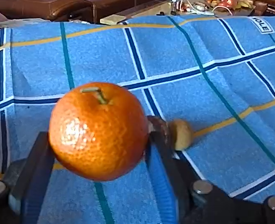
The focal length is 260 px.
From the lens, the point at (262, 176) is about 204 millimetres away.
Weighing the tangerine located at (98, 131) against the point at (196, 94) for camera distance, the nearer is the tangerine located at (98, 131).
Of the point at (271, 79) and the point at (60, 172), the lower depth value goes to the point at (60, 172).
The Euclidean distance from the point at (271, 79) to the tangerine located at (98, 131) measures 287 millimetres.
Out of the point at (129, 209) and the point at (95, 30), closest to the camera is the point at (129, 209).
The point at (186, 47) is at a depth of 312 millimetres.
